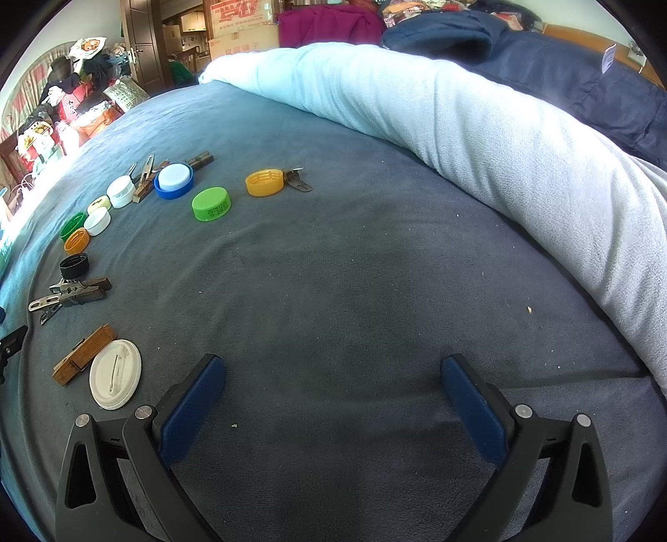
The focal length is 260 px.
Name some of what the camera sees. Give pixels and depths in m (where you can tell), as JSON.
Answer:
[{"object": "white lid", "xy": [114, 373]}, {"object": "light green cap", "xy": [210, 203], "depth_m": 0.171}, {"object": "rolled pale blue blanket", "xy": [479, 138], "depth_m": 0.149}, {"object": "yellow cap", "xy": [264, 182], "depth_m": 0.188}, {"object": "wooden clothespin", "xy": [83, 355]}]

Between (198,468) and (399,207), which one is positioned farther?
(399,207)

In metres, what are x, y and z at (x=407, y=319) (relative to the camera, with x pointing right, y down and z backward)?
(0.037, 0.017, -0.124)

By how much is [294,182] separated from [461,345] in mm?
174

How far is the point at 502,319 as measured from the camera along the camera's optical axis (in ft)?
0.394

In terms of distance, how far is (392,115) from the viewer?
0.205 meters

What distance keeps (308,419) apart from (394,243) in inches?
4.41

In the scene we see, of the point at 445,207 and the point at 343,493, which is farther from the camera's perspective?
the point at 445,207

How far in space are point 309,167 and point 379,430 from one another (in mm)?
212

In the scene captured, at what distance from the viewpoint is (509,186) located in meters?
0.146

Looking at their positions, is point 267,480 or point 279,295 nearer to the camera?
point 267,480

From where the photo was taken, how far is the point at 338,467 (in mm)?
82

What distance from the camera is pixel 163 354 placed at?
110mm

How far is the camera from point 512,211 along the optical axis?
0.511 ft

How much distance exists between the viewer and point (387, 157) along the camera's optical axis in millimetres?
230

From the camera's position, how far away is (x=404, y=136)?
0.696 feet

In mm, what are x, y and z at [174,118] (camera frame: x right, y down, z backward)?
(-354, -369, -402)

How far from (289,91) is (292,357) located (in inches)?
15.80
